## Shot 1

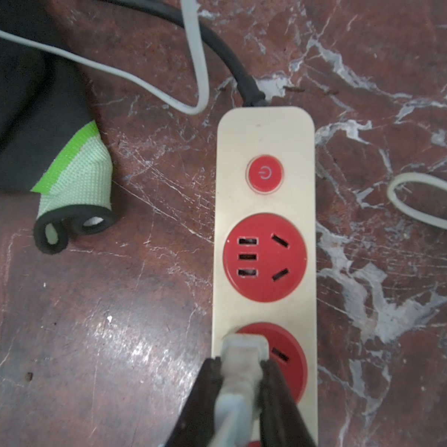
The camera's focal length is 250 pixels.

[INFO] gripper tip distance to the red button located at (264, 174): 0.077 m
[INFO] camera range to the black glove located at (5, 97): 0.140 m
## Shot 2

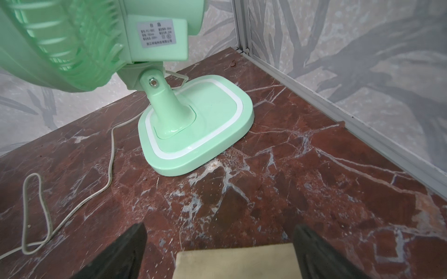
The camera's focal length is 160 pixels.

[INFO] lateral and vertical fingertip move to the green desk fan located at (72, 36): 0.097 m to the left, 0.099 m up
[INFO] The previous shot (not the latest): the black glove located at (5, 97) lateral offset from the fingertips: 0.131 m to the left
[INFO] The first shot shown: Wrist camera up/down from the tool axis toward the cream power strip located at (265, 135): up
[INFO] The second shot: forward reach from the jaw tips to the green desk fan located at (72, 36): 0.058 m
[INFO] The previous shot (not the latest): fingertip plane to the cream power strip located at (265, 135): 0.059 m
